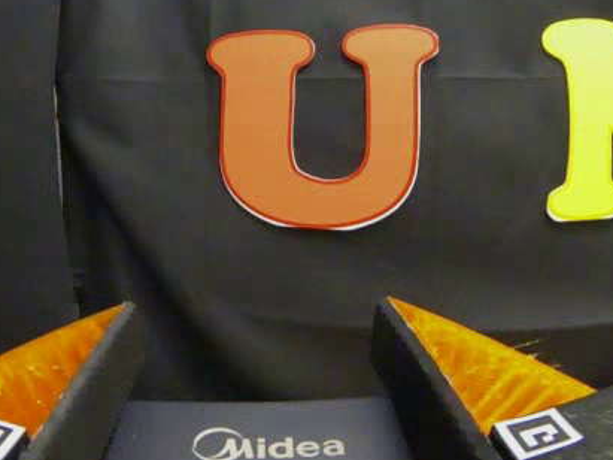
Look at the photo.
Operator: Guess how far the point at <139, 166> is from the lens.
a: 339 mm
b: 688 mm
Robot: b
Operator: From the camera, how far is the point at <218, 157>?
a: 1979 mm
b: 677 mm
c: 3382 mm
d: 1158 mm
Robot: b
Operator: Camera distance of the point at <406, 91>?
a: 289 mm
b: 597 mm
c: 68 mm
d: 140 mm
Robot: b
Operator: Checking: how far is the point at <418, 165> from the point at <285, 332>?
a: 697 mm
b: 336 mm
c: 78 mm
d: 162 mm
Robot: b
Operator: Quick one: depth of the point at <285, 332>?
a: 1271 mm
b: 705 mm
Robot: b
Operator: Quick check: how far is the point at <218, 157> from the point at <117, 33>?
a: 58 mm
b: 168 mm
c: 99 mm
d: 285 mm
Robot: d
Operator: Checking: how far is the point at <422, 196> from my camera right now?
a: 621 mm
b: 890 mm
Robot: a
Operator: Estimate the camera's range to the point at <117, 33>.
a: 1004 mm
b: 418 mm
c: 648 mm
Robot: c
